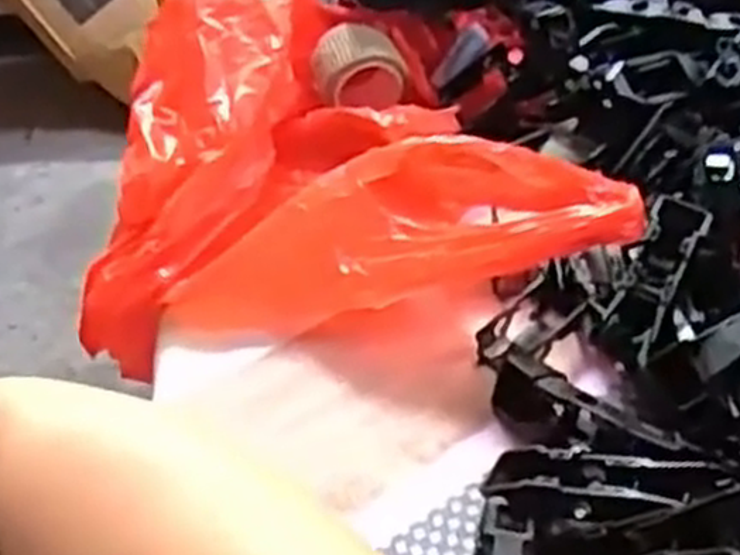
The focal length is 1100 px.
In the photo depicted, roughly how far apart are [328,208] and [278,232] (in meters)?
0.019

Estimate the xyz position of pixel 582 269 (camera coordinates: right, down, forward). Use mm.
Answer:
(72, -3, 375)

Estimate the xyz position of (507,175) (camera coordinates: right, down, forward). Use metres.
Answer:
(0.050, -0.037, 0.404)

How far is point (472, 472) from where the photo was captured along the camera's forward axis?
12.95 inches

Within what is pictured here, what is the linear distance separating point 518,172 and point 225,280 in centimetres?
11.3

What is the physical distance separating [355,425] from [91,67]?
70.93 inches

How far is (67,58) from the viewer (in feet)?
6.644

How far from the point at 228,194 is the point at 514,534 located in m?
0.179

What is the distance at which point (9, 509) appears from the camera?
0.261m

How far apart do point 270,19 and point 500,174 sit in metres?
0.114

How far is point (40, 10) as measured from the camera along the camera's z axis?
6.513 feet

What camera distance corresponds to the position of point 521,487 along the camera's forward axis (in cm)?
30.6

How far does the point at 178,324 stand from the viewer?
390 mm

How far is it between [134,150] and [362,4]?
0.375 feet

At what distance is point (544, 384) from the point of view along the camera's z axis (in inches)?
13.14

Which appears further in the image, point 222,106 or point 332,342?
point 222,106

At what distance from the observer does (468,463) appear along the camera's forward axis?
1.086ft

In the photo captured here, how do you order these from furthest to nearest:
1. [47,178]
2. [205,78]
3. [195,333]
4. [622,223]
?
1. [47,178]
2. [205,78]
3. [195,333]
4. [622,223]

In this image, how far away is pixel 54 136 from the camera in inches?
78.26

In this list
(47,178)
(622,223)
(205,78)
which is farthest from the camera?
(47,178)

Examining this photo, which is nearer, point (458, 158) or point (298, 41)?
point (458, 158)

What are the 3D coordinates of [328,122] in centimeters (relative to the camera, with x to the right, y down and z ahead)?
(-1.7, -6.2, 44.3)

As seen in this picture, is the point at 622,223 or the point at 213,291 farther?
the point at 213,291
